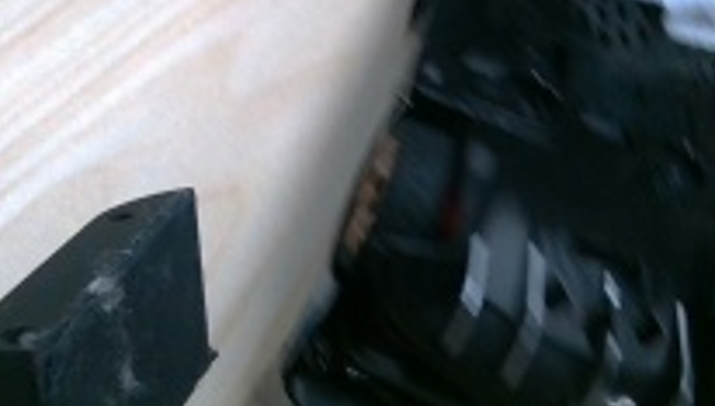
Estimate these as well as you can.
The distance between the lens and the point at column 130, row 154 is 14.3 cm.
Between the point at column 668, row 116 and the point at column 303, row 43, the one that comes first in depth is the point at column 668, row 116.
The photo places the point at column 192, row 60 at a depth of 15.7 cm.
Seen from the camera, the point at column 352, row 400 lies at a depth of 9.4 cm.
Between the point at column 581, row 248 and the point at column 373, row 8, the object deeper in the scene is the point at column 373, row 8.
